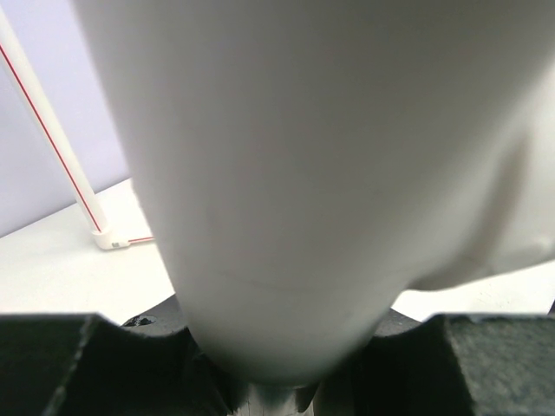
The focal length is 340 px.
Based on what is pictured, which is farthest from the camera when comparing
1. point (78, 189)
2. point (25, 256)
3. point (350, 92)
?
point (25, 256)

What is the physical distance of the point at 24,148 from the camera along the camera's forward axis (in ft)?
1.707

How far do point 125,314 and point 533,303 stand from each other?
0.629 m

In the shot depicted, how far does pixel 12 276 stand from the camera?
51.6cm

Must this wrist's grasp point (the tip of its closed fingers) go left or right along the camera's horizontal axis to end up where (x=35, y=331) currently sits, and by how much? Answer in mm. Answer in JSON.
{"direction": "left", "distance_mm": 23}

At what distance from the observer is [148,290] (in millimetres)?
511

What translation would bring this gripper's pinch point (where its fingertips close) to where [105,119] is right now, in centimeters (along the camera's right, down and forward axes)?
(-30.2, -18.1, 43.7)

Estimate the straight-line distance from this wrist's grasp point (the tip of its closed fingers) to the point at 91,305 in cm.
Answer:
45.2

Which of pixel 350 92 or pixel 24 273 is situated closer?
pixel 350 92

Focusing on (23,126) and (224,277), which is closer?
(224,277)

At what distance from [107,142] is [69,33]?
0.619 ft

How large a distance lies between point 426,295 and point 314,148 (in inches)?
21.63

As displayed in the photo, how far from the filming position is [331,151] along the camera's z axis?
0.160 ft

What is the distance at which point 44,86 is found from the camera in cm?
49.0

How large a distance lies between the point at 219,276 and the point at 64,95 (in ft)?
1.937

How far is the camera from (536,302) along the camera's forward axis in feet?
1.769

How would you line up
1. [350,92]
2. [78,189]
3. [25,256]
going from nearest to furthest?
[350,92] → [78,189] → [25,256]

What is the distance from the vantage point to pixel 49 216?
0.598 m

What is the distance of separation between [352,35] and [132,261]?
569mm

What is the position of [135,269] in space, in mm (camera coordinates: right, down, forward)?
(-228, 88, 535)

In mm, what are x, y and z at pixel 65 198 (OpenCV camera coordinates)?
(-393, -27, 618)

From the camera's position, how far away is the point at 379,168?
0.167 ft

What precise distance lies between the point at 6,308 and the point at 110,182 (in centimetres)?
27.8

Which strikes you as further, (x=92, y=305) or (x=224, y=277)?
(x=92, y=305)

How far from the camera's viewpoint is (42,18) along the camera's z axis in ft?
1.462

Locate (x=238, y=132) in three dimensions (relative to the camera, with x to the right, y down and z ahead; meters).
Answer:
(-0.006, -0.011, 0.048)

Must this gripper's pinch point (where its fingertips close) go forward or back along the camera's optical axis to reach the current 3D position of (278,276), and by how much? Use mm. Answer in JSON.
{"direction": "back", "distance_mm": 90}
